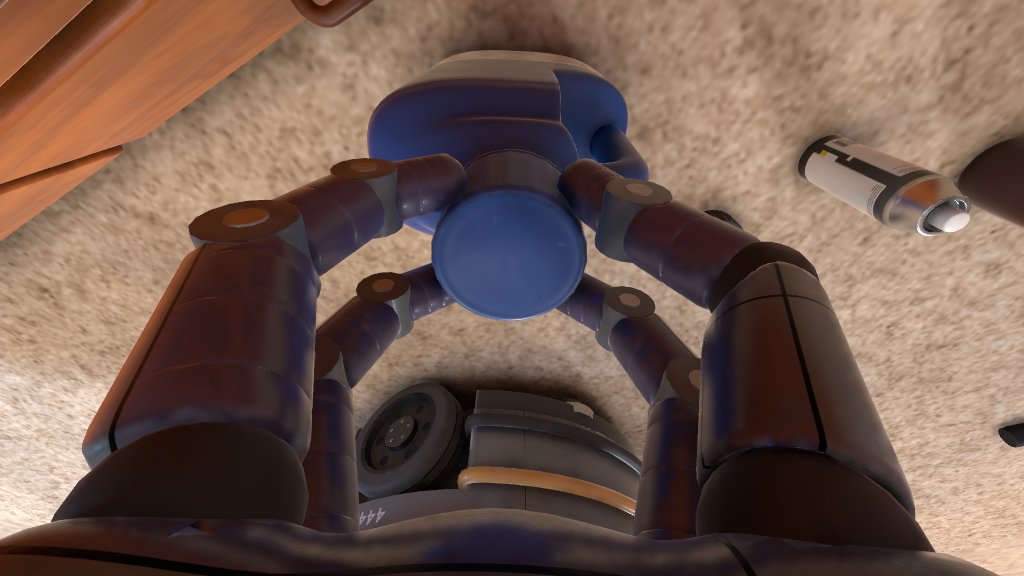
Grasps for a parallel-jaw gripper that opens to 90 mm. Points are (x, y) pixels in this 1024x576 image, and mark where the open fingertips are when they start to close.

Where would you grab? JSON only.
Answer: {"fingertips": [[879, 237], [959, 164]]}

